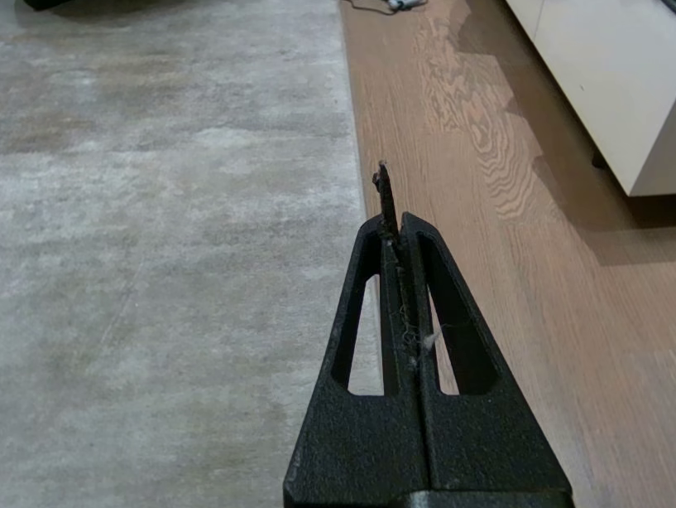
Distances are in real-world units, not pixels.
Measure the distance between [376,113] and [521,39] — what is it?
57.6 centimetres

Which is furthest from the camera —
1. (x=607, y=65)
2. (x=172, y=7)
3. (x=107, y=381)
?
(x=172, y=7)

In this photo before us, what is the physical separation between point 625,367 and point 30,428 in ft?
3.07

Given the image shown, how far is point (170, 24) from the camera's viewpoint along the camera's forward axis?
1654 millimetres

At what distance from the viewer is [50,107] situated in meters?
1.38

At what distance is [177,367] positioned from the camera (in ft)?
2.88

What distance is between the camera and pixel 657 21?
825mm

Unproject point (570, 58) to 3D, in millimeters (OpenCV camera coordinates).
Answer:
(502, -422, 1143)

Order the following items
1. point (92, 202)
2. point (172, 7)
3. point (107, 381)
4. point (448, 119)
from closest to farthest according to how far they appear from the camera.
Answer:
1. point (107, 381)
2. point (92, 202)
3. point (448, 119)
4. point (172, 7)

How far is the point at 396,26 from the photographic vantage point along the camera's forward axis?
1.63m

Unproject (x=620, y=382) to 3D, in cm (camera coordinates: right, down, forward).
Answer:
(44.7, 20.3, 83.0)

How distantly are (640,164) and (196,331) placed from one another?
32.08 inches

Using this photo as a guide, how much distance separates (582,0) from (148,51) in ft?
3.77

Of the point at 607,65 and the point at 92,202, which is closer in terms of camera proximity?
the point at 607,65

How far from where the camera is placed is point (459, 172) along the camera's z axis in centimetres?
117.6

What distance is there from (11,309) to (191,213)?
36.5 cm

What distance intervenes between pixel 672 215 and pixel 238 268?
0.87 metres

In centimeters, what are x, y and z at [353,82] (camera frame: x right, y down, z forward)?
(4.2, -45.7, 143.3)

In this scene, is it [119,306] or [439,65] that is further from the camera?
[439,65]

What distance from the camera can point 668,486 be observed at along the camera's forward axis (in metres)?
0.72

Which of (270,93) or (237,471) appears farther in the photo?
(270,93)

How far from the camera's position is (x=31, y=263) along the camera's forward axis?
1.03 m

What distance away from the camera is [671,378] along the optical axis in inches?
32.70
